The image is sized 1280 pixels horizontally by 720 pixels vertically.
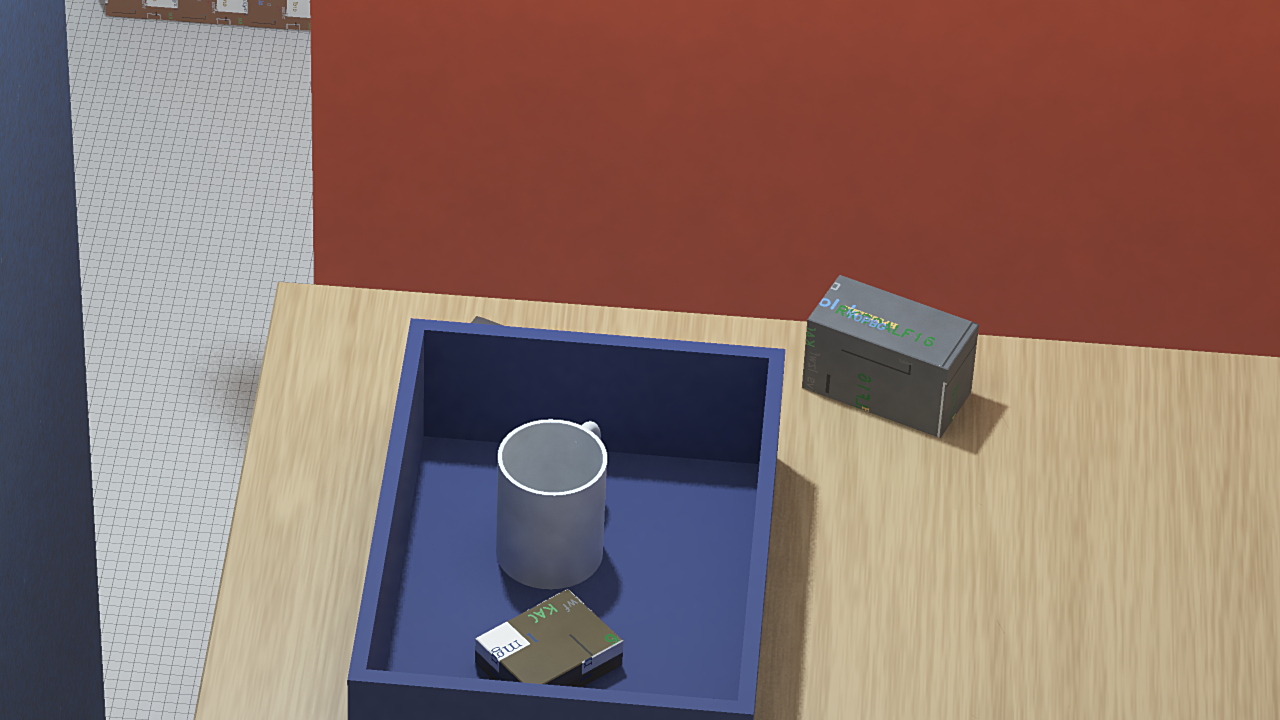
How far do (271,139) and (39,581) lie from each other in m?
1.289

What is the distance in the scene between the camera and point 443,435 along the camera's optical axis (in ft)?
12.737

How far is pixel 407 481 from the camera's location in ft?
12.348

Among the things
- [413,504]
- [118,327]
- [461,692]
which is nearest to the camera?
[461,692]

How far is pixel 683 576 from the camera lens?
3.777m

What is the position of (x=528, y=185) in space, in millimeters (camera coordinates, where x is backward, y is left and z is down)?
(-4339, 101, -158)

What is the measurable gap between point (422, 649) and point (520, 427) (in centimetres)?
19.1

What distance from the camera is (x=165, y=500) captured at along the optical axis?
474.7 centimetres

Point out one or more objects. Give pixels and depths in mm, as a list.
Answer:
- box [551, 645]: 3677 mm

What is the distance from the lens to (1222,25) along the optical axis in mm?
4158

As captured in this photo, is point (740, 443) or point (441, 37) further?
point (441, 37)

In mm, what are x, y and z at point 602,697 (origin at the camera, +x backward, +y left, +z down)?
(-3517, 28, 248)

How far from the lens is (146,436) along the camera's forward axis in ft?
15.791

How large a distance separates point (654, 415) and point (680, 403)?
2.6 centimetres

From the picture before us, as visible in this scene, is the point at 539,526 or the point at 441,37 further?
the point at 441,37

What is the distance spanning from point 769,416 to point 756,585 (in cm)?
18.7

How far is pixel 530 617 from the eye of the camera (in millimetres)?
3698

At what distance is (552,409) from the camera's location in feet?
12.640
